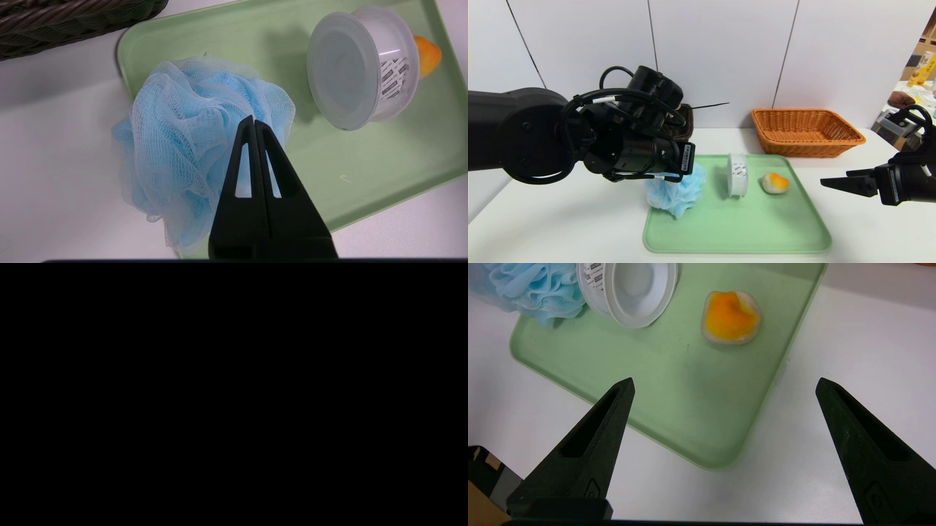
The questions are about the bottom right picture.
Along the viewing direction, how far away is the orange-and-white bun at (730, 317) (centimetres)? No need to be exact.
Answer:
23
Is it pixel (527, 356) or pixel (814, 482) that's farther from the camera?
Answer:
pixel (527, 356)
Find the distance between pixel (543, 318) and the camera. (Unit: centimetres) No need to be exact.
Answer:
31
Tell me the depth offset from pixel (832, 466) to pixel (540, 296). (Unit: centimetres) No need to be exact.
Answer:
6
What's the distance from my viewpoint to pixel (620, 493) (centimetres)? No need to be exact.
Answer:
28
Next, the distance between pixel (540, 296) and the orange-and-white bun at (730, 317). (Unit: centimetres) No need to be exact.
Answer:
23
How far is pixel (508, 278) from where the picture was taken (centimetres)? No need to be exact.
Answer:
26
